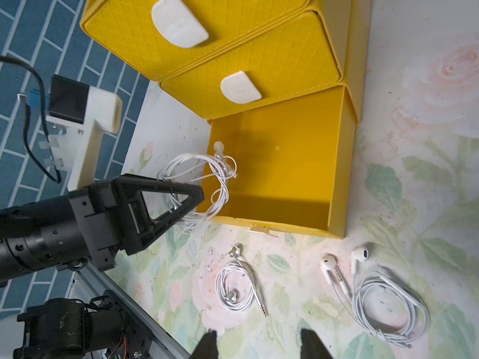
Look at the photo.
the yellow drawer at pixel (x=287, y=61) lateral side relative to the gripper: Right.
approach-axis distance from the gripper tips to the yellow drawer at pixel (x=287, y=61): 0.17 meters.
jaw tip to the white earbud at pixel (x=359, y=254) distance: 0.18 meters.
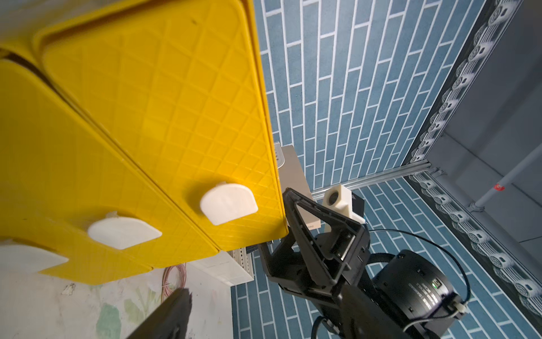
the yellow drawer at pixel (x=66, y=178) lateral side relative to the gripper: Left.
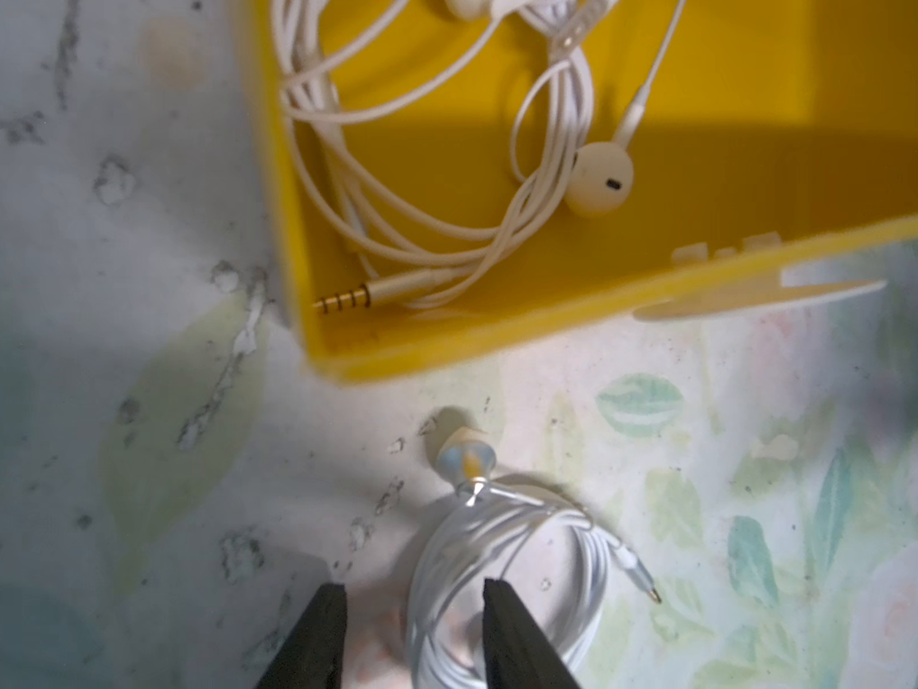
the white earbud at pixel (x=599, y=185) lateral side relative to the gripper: Right.
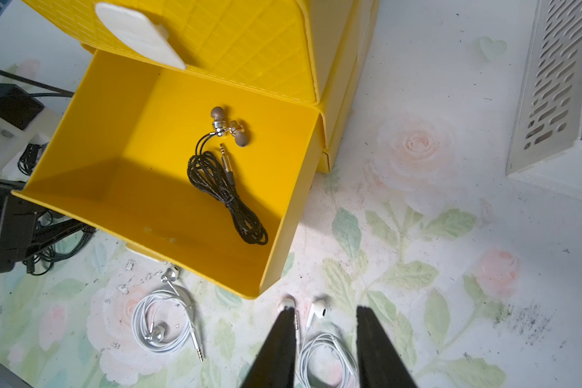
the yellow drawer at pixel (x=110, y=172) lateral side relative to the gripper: Left.
